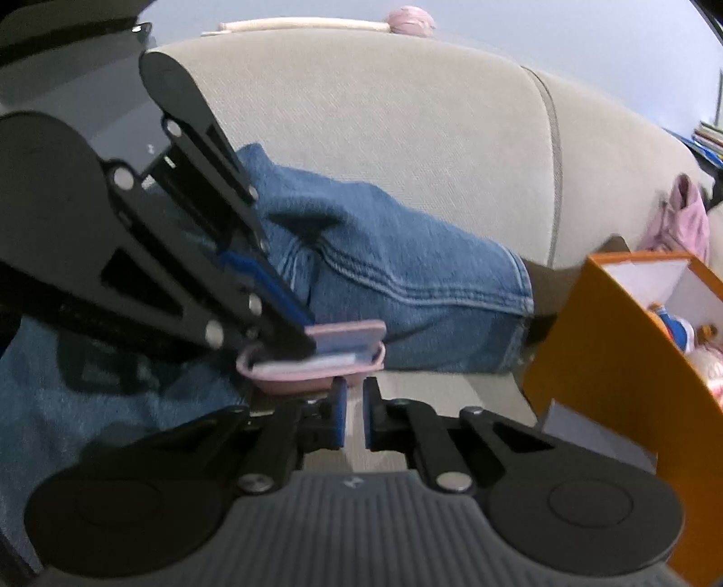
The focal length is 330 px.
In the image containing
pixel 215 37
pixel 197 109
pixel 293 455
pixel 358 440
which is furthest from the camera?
pixel 215 37

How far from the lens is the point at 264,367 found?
15.8cm

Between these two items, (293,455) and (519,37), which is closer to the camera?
(293,455)

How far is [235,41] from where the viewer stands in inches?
9.84

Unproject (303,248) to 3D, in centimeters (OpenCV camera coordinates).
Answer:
(-3.0, -3.3, 19.5)

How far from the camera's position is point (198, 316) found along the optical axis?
0.280 ft

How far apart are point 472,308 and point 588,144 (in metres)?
0.350

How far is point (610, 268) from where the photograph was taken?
173 mm

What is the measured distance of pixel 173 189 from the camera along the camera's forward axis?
117 millimetres

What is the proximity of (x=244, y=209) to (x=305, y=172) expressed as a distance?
11.4cm

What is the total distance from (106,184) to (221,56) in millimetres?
284

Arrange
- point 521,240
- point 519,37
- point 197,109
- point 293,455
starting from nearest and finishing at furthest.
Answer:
1. point 293,455
2. point 197,109
3. point 521,240
4. point 519,37

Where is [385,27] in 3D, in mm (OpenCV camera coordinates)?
(42, -381, 350)

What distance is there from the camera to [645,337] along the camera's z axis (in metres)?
0.123

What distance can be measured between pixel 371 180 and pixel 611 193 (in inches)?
14.25

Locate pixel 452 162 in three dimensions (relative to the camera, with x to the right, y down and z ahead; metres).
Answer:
(0.098, -0.143, 0.313)

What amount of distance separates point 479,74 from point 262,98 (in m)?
0.247

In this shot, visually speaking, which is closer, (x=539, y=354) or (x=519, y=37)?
(x=539, y=354)

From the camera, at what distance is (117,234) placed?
0.064 meters

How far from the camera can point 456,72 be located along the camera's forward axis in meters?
0.301

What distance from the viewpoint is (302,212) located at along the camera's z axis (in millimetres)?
173

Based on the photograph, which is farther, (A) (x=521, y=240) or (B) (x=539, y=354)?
(A) (x=521, y=240)

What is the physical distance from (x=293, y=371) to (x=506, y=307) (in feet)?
0.535
